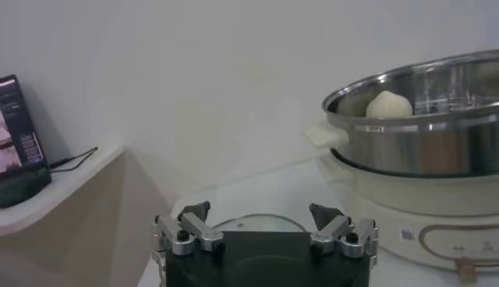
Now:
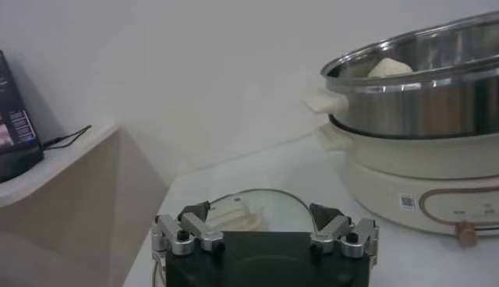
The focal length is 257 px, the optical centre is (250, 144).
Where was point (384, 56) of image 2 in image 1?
[382, 88]
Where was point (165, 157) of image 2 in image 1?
[169, 178]
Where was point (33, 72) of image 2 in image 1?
[44, 96]
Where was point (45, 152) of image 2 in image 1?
[53, 175]
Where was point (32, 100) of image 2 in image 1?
[41, 122]
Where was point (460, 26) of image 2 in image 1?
[454, 62]
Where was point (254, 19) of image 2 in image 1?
[258, 48]
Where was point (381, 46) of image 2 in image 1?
[379, 78]
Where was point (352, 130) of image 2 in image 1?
[353, 164]
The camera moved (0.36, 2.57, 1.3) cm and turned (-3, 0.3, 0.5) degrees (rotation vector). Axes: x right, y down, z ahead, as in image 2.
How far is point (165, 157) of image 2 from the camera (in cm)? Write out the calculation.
In image 1: (169, 178)
Lens distortion: small
Corrected for the turn = (169, 178) rotated by (3, -0.3, -0.5) degrees = (168, 165)
Disparity in y = 165 - 157 = 8 px, too small to triangulate
Depth: about 74.4 cm
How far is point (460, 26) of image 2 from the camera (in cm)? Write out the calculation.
In image 1: (454, 62)
Lens distortion: small
Corrected for the turn = (454, 62) rotated by (3, -0.3, -0.5) degrees = (455, 45)
Disparity in y = 45 - 26 = 19 px
Pixels from centre = 45 - 144 = -99 px
Depth = (focal length * move down - pixels from centre * move ahead) / disparity = (257 * 2.57 - (-99) * 1.3) / 19 = (660.49 - (-128.7)) / 19 = 789.19 / 19 = 41.5 cm
